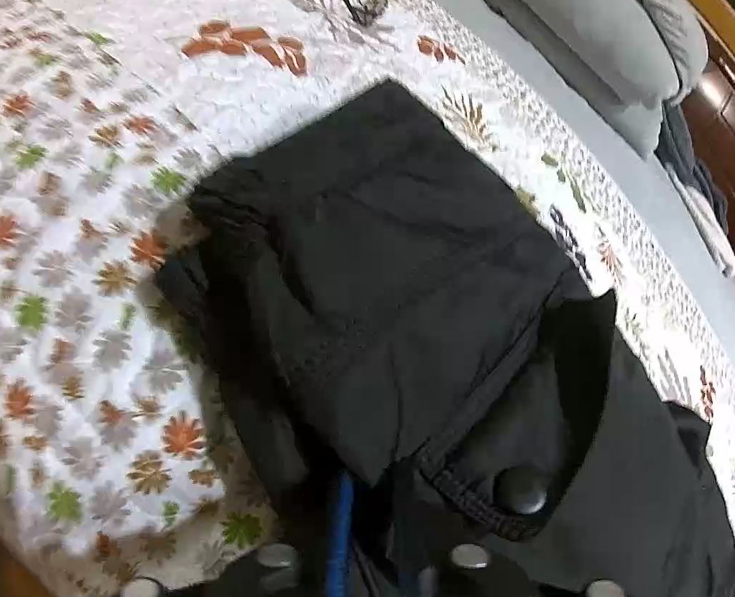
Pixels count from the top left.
Find the distance between the waistband button at (524, 491) and the point at (232, 229). In m, please. Tell me briefly.
It's about 0.120 meters.
how far apart the point at (13, 203) and the point at (187, 322)
In m, please. Tell me briefly.
Estimated: 0.084 meters.
What's the range from the camera to the point at (232, 229) in m? Tell me briefly.
Roughly 0.119 meters.
